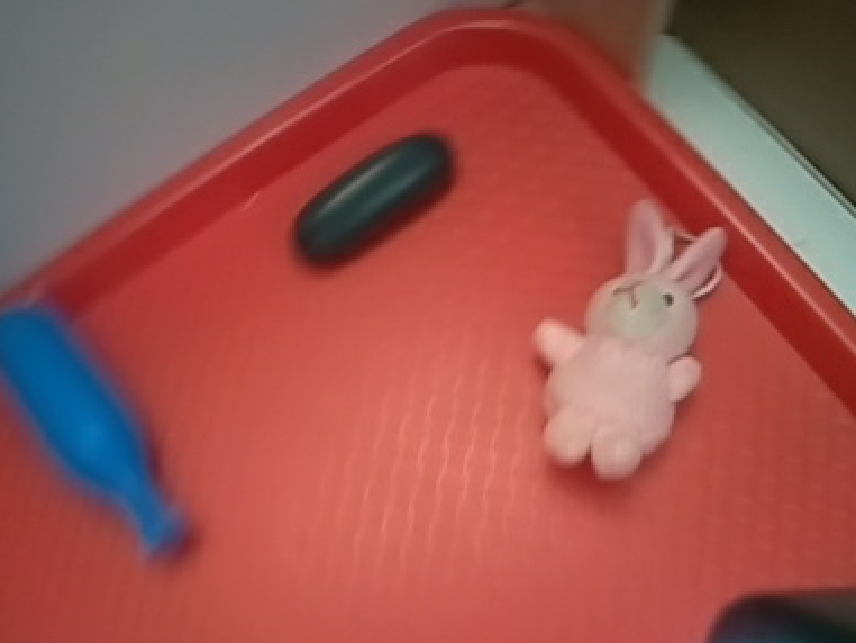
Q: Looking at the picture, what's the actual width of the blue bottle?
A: 3.0cm
